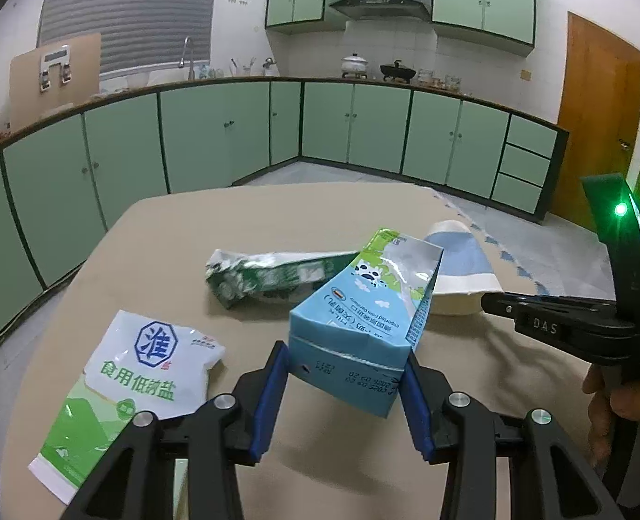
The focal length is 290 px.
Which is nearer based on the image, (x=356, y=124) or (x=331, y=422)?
(x=331, y=422)

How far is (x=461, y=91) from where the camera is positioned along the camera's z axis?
1.886 metres

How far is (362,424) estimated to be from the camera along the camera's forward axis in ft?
0.498

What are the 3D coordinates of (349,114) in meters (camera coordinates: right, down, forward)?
(0.211, -1.143, 2.018)

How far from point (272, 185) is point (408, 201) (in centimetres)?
22.9

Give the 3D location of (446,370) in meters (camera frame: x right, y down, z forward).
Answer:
(0.092, 0.081, 0.183)

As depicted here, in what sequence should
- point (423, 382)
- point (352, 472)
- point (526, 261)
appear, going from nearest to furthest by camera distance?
point (423, 382), point (352, 472), point (526, 261)

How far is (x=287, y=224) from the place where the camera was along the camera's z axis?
36.0cm

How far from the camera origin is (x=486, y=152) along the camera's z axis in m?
1.641

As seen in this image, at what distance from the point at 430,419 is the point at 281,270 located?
0.166 meters

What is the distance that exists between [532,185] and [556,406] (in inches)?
80.04

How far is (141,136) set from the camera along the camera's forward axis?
3.696 ft

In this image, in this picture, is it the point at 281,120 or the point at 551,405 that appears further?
the point at 281,120

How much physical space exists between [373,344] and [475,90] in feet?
8.498

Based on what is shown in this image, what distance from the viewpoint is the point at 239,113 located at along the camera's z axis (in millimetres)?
1639

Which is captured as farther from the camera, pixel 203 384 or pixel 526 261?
pixel 526 261

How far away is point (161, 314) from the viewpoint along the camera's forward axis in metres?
0.222

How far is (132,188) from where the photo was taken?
1198 millimetres

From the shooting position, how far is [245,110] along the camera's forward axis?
1674 millimetres

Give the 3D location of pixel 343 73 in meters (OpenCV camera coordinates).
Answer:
(0.167, -1.590, 2.051)

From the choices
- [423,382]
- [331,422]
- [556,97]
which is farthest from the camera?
[556,97]

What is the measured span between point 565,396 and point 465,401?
0.183m

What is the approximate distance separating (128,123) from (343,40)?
2.120 m
